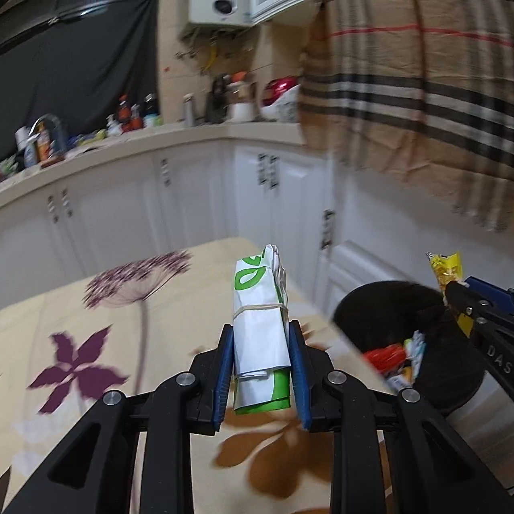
In terms of the image's left and right, which way does the white-and-green wrapper go to reach the plaid cloth seen at x=405, y=95? Answer: right
From the camera's view, compared with the plaid cloth seen at x=405, y=95, is the floral cloth seen at x=273, y=469 right or left? Answer: left
Tell me whether the floral cloth seen at x=273, y=469 has to head closer to the camera or farther from the camera to reach the plaid cloth seen at x=405, y=95. Answer: farther
Thinking about the white-and-green wrapper, would the plaid cloth seen at x=405, y=95 need to go farther away from the camera or closer to the camera to end up in the same spot? Answer: closer
Does the plaid cloth seen at x=405, y=95 need to move down or up in the image so that it reaches the floral cloth seen at x=273, y=469? Answer: down
Given a 1.8 in finger opening, is the white-and-green wrapper narrow enough? Write 1 for yes and 0 for no. Answer: 1
